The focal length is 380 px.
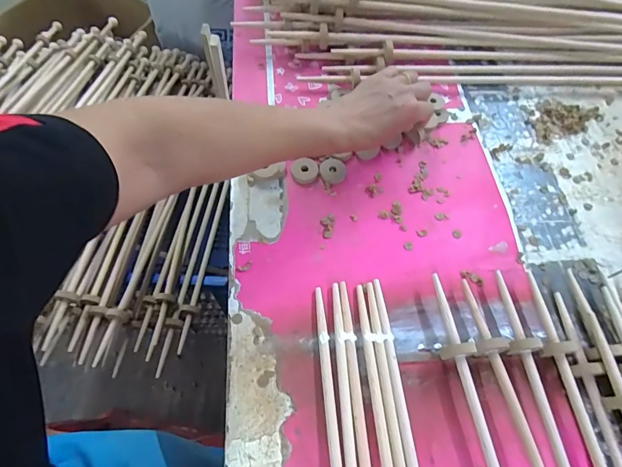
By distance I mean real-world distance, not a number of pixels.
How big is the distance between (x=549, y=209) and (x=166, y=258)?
2.003 feet

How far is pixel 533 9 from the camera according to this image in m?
0.595

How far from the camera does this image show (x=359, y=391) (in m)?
0.381

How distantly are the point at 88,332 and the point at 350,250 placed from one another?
1.467ft

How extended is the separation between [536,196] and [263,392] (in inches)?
16.59

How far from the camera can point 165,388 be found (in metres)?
0.973

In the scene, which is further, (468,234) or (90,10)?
(90,10)

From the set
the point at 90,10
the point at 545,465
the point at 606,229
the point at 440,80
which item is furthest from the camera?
the point at 90,10

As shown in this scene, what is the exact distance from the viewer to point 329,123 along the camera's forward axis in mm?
406

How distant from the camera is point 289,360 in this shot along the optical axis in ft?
1.289

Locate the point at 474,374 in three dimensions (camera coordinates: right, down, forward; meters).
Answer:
(0.170, 0.146, 0.397)

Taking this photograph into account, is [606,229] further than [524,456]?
Yes

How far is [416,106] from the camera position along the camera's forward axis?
1.432 feet

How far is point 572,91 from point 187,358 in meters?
1.007

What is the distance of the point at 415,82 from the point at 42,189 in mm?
397

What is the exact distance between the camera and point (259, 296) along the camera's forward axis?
423 millimetres

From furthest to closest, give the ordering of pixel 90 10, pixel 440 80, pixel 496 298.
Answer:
pixel 90 10
pixel 440 80
pixel 496 298

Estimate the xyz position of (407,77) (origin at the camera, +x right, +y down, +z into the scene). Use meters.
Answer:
(0.114, -0.184, 0.451)

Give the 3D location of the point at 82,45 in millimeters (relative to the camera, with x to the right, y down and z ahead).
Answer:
(-485, -399, 822)

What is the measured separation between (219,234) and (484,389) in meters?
0.488

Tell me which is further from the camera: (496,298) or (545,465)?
(496,298)

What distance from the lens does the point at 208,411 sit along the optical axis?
93.2 cm

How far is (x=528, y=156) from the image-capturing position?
0.536m
